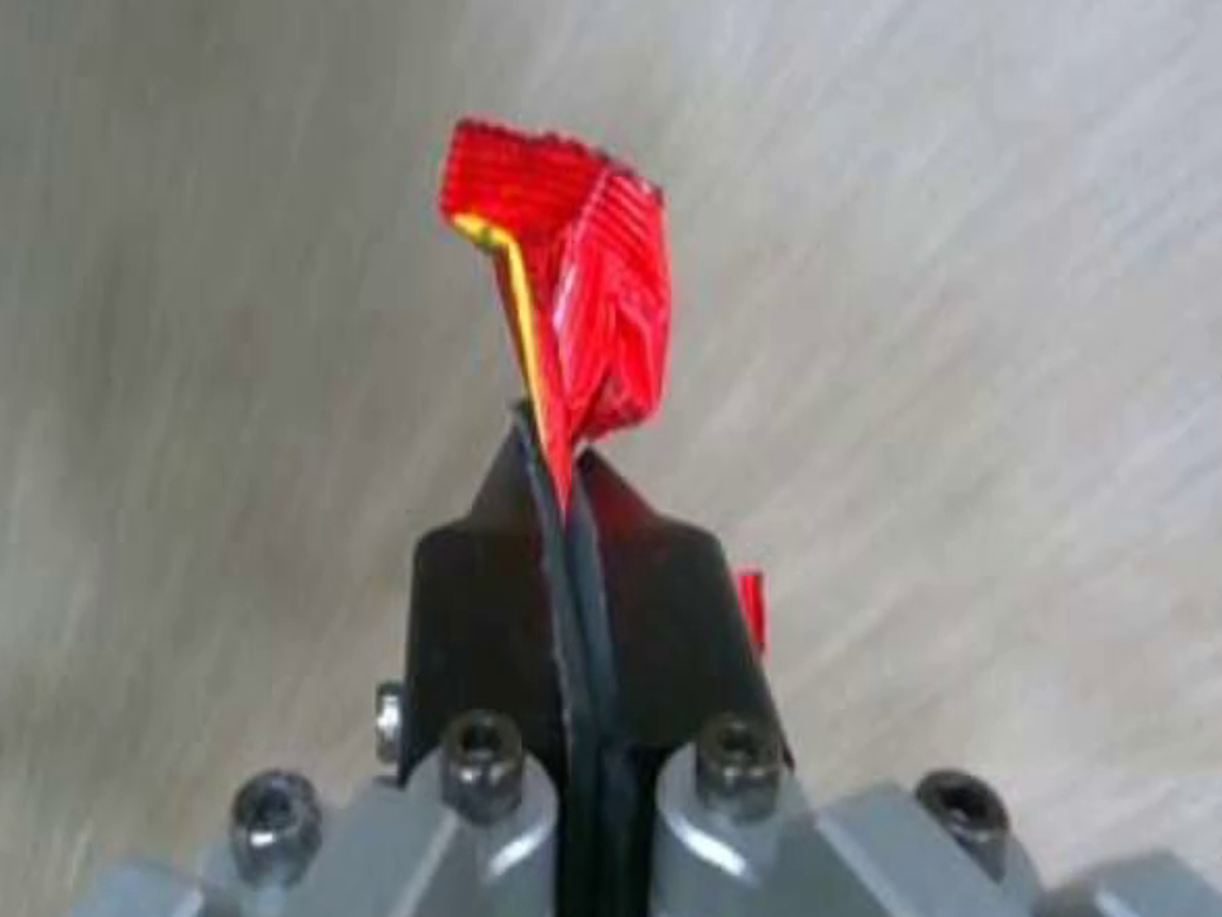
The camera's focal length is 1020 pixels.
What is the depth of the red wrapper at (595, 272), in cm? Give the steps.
True size ≈ 2.1 cm
Edges: (508, 309), (668, 243)
Apparent size = sqrt((668 - 508)^2 + (309 - 243)^2) = 173 px
Distance = focal length * true size / apparent size = 1020 * 2.1 / 173 = 12.4 cm
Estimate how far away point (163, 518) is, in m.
0.23
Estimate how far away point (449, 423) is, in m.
0.24
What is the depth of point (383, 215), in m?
0.25
